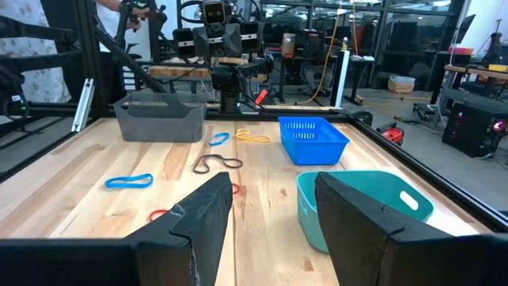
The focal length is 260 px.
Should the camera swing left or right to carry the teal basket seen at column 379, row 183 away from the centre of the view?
left
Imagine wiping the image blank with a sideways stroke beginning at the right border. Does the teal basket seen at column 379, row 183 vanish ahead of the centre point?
yes
